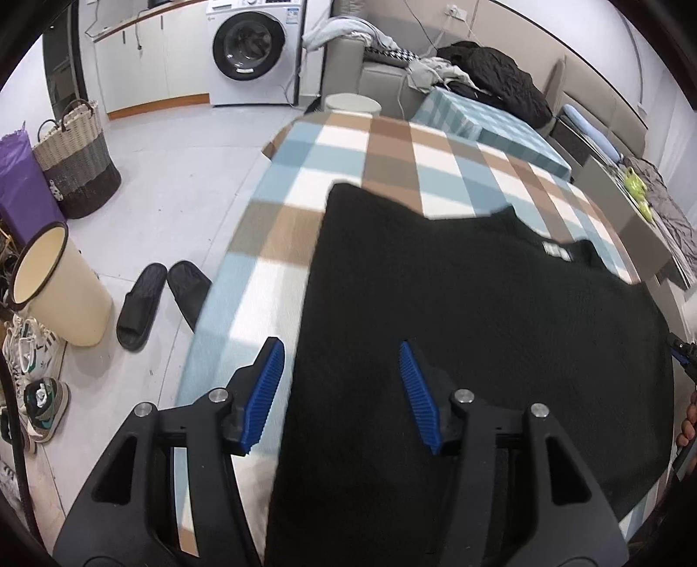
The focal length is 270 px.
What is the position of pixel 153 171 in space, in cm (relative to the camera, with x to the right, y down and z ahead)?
(-104.8, -58.7, 116.8)

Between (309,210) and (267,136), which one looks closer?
(309,210)

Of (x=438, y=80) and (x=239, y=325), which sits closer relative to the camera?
(x=239, y=325)

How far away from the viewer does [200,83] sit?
1553 millimetres

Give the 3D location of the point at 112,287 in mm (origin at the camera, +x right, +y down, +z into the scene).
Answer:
(-838, 42, 729)

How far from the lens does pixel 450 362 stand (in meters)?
0.157

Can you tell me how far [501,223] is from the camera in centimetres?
25.2

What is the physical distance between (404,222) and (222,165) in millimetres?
1317

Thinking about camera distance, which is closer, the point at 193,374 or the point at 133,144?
the point at 193,374

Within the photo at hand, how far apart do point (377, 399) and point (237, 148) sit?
5.136ft

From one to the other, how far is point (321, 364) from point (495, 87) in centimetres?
193.7

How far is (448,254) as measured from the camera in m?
0.212

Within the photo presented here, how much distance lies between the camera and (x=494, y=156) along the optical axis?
38.9 centimetres

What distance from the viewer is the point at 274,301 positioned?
0.186 m

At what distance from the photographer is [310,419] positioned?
116 millimetres

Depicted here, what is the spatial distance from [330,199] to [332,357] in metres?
0.133

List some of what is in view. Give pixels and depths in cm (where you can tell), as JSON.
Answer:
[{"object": "woven basket", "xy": [79, 162]}, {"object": "black knit garment", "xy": [479, 314], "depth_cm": 18.4}, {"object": "washing machine", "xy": [253, 48]}, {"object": "cream bin", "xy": [57, 284]}]

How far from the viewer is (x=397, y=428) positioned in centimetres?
12.0
